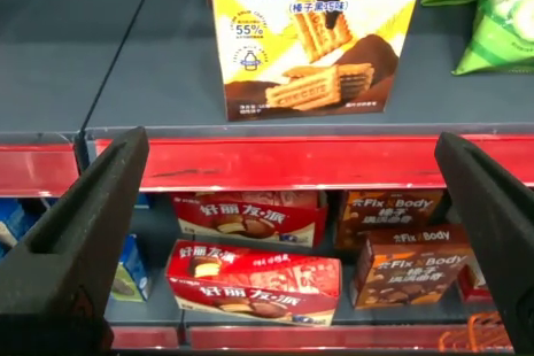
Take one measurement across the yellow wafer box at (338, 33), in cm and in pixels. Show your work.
Physical size: about 11.5 cm
Edge pixels: (217, 33), (405, 33)
Apparent size = 405 - 217 = 188 px
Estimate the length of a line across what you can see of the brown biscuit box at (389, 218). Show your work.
Physical size: about 13.6 cm
Edge pixels: (341, 220), (429, 218)
Apparent size = sqrt((429 - 341)^2 + (220 - 218)^2) = 88 px
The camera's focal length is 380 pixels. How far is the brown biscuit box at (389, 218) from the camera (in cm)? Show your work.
Depth = focal length * physical size / apparent size = 380 * 13.6 / 88 = 58.7 cm
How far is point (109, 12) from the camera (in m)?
0.389
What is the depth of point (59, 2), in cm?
40.3
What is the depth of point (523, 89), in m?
0.303
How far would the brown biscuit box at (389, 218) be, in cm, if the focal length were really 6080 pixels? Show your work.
Depth = focal length * physical size / apparent size = 6080 * 13.6 / 88 = 939.6 cm
